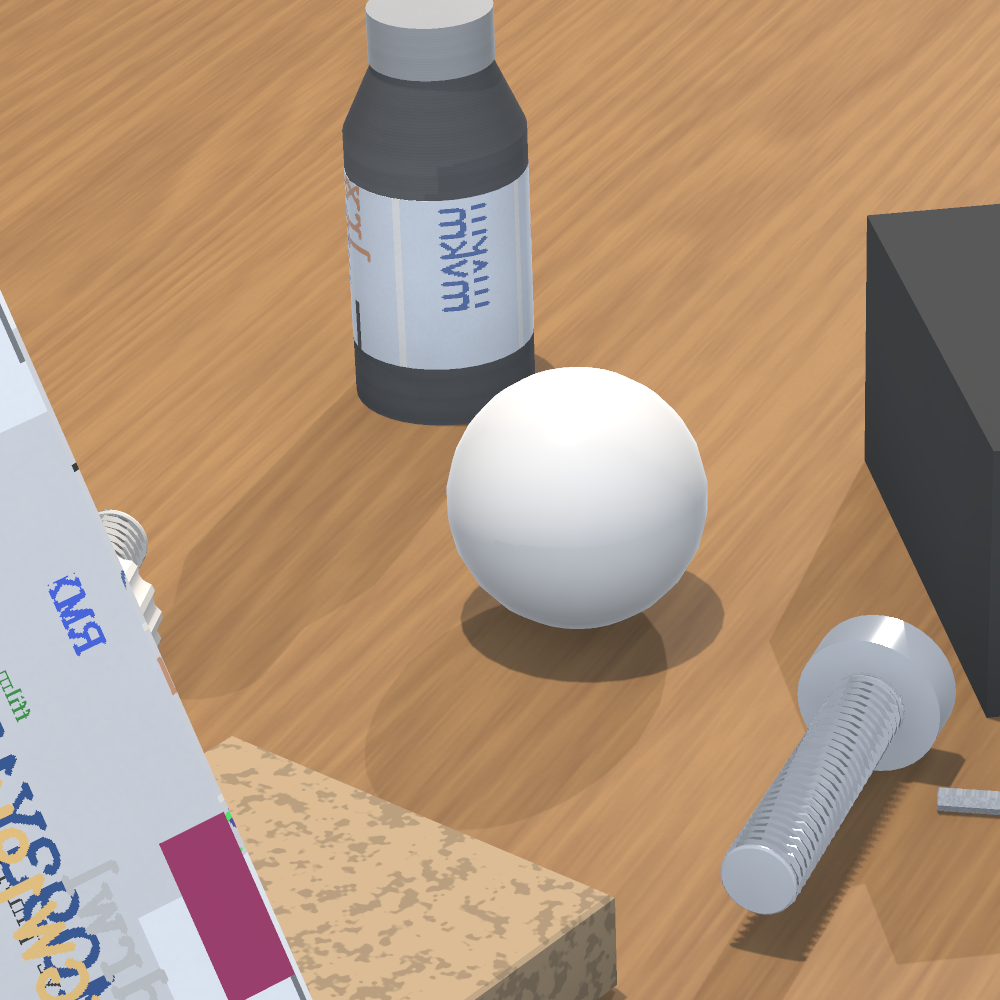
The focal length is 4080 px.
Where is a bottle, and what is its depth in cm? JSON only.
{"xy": [437, 215], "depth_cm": 95.6}
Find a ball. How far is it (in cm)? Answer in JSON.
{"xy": [577, 497], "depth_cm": 85.8}
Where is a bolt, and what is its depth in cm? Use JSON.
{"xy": [852, 733], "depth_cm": 81.0}
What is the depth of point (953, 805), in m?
0.821
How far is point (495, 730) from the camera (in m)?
0.857
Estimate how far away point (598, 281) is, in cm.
105.1
